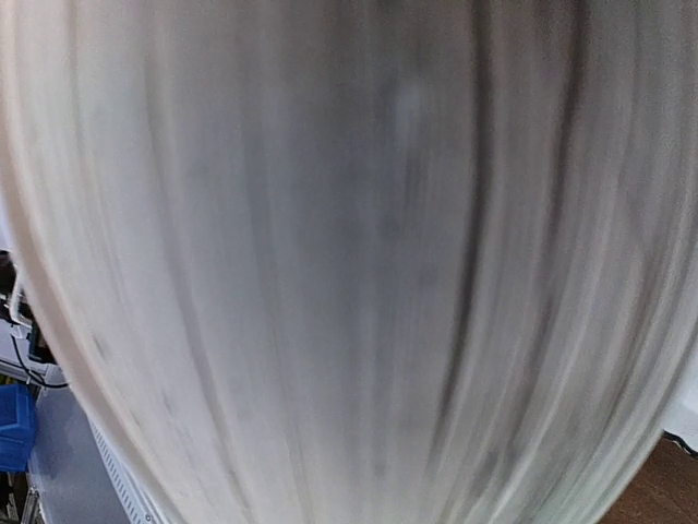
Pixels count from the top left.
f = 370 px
Point (115, 497) is at a depth of 40.0 centimetres.
